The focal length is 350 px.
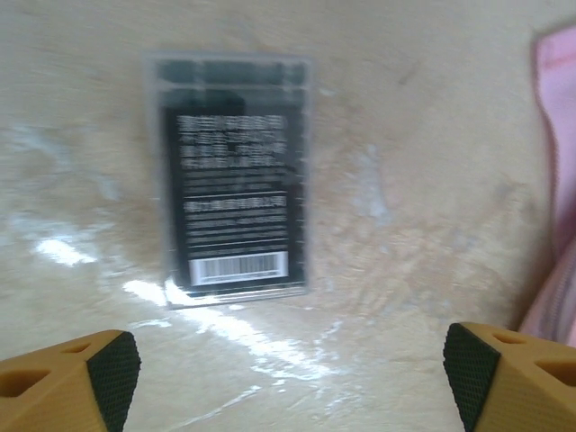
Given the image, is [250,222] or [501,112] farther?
[501,112]

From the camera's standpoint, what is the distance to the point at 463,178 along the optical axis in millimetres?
155

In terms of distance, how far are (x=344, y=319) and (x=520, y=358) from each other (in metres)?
0.09

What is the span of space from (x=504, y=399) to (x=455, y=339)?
1.9cm

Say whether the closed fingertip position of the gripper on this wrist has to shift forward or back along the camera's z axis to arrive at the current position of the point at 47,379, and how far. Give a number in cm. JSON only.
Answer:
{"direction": "back", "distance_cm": 2.6}

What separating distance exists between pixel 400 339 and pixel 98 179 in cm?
14.9

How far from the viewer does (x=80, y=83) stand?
0.377 ft

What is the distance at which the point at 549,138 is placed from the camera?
0.16 m

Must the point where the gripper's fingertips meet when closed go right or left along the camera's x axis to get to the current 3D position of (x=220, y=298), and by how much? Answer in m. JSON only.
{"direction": "left", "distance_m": 0.025}

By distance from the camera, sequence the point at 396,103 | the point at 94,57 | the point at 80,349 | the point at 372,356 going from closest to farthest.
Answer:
the point at 80,349 < the point at 94,57 < the point at 396,103 < the point at 372,356

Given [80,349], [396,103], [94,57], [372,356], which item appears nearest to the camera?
[80,349]

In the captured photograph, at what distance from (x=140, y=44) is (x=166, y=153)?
38mm

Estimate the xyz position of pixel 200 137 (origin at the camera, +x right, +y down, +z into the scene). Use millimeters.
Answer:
(-28, -25, 116)

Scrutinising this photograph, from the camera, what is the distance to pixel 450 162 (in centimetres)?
15.2

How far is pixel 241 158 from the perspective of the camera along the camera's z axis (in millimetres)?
121

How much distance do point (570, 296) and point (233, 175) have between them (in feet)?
0.50

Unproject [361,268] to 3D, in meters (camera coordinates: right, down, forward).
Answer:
(0.034, 0.024, 0.155)

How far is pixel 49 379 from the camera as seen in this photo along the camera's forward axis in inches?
2.64

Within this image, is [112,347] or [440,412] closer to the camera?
[112,347]

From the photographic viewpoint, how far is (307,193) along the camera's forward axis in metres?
0.14

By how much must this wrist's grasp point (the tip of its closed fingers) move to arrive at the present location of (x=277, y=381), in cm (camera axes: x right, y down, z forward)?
(-0.4, 4.2, 6.5)

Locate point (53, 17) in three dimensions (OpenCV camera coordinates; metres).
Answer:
(-0.073, -0.062, 0.109)

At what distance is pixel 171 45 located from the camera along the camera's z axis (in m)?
0.12

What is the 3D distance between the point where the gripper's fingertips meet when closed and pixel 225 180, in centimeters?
5.7

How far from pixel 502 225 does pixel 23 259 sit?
7.96 inches

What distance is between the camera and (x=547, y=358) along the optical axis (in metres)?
0.07

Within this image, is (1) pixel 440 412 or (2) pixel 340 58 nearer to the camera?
(2) pixel 340 58
